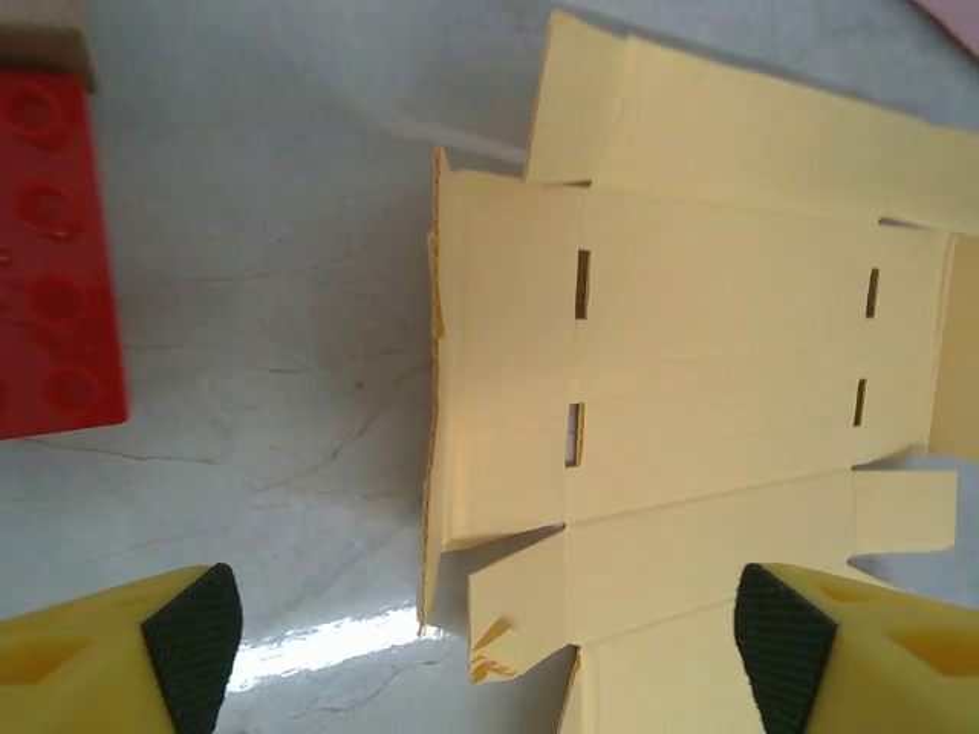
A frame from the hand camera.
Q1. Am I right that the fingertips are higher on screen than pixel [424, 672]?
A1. Yes.

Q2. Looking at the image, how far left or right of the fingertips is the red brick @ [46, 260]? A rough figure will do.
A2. Left by 0.08 m.

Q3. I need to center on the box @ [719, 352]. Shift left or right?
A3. Right.

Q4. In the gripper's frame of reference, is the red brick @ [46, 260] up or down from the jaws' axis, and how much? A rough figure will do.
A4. Up by 0.04 m.

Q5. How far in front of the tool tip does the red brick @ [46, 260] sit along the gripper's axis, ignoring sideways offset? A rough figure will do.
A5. 0.03 m.

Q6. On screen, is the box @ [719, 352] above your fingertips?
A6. Yes.

